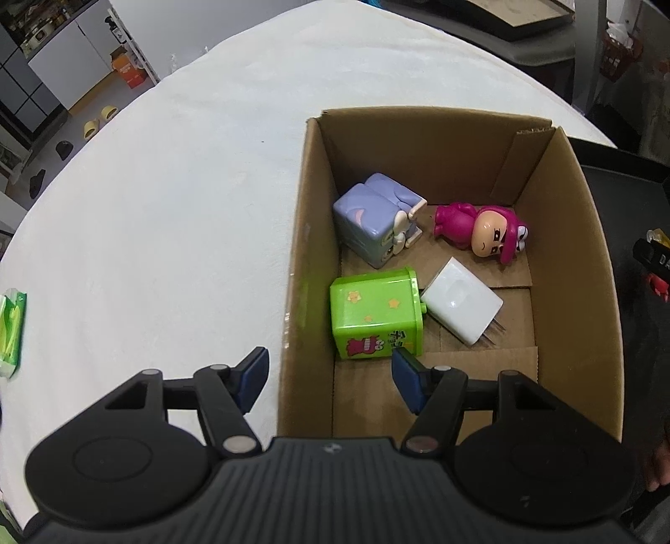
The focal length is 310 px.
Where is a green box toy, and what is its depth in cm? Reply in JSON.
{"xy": [377, 310], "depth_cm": 16.0}
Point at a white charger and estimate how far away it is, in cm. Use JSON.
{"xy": [457, 297], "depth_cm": 17.6}
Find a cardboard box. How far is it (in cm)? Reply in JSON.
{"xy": [559, 314], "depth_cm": 14.5}
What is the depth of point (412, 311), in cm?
15.7
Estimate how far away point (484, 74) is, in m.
0.28
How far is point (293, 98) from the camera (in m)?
0.32
